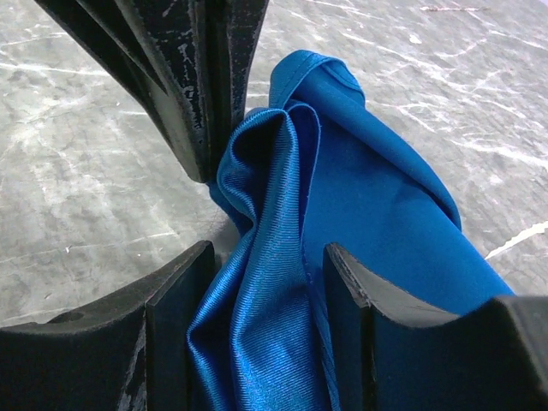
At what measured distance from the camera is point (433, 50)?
1.012 ft

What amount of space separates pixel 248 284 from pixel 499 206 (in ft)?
0.585

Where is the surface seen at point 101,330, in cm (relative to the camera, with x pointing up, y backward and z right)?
(-2.1, -6.3, -2.9)

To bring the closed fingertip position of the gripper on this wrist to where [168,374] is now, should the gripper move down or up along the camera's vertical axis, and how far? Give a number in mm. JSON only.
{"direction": "down", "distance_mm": 22}

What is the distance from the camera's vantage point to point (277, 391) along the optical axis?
10.6 centimetres

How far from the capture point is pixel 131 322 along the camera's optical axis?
0.073m

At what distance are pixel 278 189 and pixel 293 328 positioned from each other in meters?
0.042

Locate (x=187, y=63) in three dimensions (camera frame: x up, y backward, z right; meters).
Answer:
(0.030, -0.079, -0.018)

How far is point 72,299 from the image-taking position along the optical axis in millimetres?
135

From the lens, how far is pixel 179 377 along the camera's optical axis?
9.8 cm

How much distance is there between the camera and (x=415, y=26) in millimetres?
327

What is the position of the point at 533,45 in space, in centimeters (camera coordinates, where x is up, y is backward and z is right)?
(16.1, -36.3, 26.2)

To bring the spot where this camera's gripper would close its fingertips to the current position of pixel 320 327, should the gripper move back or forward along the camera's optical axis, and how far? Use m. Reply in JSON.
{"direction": "back", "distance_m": 0.028}

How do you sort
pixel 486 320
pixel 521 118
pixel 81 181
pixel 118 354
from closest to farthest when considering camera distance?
pixel 486 320, pixel 118 354, pixel 81 181, pixel 521 118

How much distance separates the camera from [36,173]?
16.1cm

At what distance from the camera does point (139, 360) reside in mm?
72

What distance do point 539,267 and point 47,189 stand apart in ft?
0.798

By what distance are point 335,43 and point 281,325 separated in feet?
0.765

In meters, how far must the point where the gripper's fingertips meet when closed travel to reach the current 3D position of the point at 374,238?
0.048

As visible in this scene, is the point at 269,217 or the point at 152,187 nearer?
the point at 269,217

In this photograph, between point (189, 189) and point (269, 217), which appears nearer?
point (269, 217)

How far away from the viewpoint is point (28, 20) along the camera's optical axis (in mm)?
214

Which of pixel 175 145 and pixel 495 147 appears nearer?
pixel 175 145

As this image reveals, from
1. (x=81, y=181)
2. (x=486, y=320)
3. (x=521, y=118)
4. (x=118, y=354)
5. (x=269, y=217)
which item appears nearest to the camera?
(x=486, y=320)

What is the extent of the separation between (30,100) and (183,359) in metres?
0.155

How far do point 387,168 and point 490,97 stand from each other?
171 mm

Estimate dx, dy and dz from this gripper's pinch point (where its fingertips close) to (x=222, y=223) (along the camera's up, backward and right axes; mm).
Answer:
(10, -17, -21)
